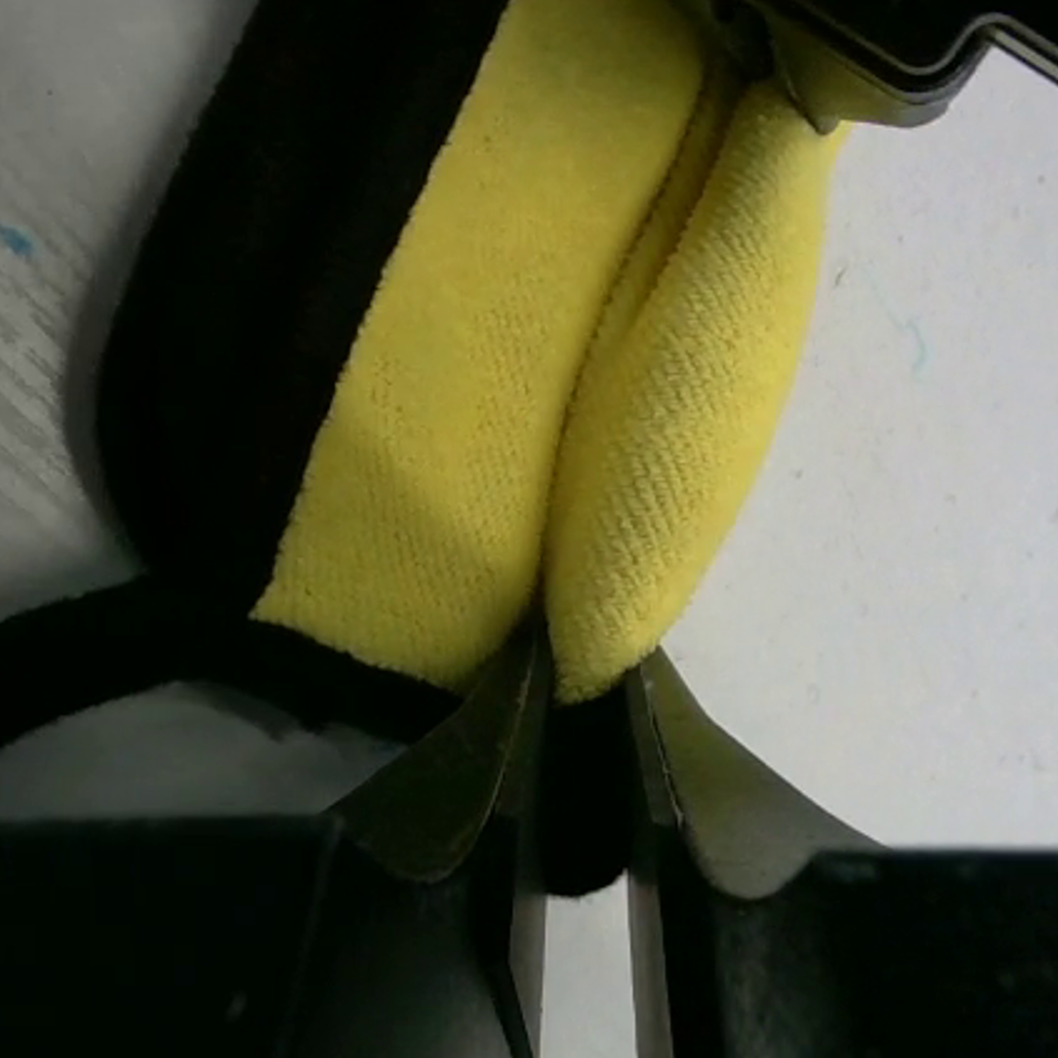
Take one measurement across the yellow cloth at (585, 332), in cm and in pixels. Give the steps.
Actual size ≈ 10.5 cm
Edge pixels: (440, 684), (702, 51)
Size in the image = √((702 - 440)² + (684 - 51)²) = 685 px
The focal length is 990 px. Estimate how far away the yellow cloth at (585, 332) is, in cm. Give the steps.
Distance = focal length × actual size / size in the image = 990 × 10.5 / 685 = 15.2 cm
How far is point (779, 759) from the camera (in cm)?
21.5
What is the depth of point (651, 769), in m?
0.094
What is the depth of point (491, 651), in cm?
14.1
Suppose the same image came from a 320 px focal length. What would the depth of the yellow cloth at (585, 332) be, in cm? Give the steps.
Distance = focal length × actual size / size in the image = 320 × 10.5 / 685 = 4.9 cm
